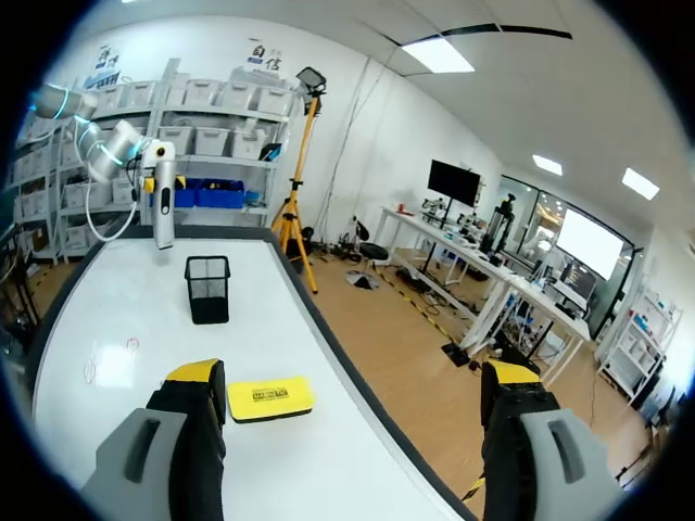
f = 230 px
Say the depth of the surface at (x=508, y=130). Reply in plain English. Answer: The camera sees the surface at (x=508, y=130) at a depth of 264.9 centimetres.
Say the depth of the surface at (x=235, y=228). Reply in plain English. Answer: The camera sees the surface at (x=235, y=228) at a depth of 73.9 centimetres.
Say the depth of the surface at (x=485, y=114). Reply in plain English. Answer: The camera sees the surface at (x=485, y=114) at a depth of 254.2 centimetres.
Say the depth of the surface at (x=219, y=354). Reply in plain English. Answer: The camera sees the surface at (x=219, y=354) at a depth of 29.2 centimetres.
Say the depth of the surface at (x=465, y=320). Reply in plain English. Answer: The camera sees the surface at (x=465, y=320) at a depth of 218.4 centimetres.
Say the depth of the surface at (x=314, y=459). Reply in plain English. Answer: The camera sees the surface at (x=314, y=459) at a depth of 19.5 centimetres.
